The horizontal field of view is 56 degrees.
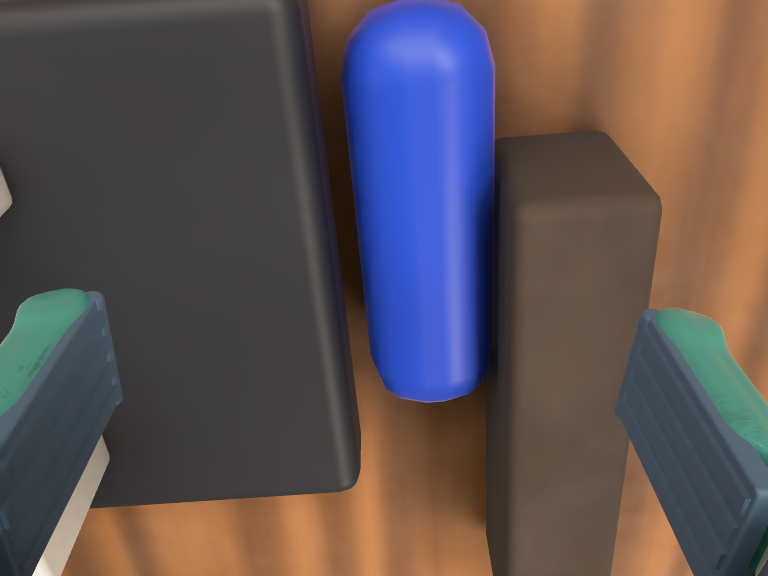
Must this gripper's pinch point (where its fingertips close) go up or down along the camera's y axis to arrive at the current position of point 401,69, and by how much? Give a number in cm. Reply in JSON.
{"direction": "up", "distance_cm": 6.6}

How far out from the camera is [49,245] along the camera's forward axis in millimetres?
209

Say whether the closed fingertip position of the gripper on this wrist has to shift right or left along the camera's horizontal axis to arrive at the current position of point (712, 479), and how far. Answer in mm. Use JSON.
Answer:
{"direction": "right", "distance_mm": 50}

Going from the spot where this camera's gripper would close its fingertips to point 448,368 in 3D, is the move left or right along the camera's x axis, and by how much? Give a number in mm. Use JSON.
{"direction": "right", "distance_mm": 22}

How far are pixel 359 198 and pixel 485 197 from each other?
0.04 m

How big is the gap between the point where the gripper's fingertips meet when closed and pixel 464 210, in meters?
0.08

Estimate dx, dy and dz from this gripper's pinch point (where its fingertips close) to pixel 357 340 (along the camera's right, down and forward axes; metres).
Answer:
(-0.008, 0.008, 0.136)

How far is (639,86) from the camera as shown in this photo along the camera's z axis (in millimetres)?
222

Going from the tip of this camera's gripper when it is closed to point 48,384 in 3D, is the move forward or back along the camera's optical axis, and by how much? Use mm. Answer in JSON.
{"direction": "back", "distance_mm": 28}

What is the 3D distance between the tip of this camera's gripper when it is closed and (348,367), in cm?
11.4

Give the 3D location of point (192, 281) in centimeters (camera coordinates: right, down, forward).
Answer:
(-5.8, -0.2, 21.6)

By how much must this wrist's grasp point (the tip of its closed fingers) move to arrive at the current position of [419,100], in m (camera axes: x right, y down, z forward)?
(0.011, -0.059, 0.045)

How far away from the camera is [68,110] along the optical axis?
188 mm

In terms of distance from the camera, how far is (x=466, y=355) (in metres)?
0.23

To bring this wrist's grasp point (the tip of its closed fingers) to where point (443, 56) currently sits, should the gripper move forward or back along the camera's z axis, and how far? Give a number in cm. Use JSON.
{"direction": "forward", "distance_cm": 4.2}

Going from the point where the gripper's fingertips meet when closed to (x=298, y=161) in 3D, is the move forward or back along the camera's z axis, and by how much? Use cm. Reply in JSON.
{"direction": "forward", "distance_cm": 6.1}

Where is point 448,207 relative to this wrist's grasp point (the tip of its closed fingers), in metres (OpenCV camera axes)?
(0.020, -0.034, 0.062)

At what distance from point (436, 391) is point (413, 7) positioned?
4.58 inches

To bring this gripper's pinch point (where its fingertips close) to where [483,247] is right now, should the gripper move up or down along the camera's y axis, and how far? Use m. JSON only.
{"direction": "up", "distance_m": 0.024}

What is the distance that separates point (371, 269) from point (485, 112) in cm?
5.7
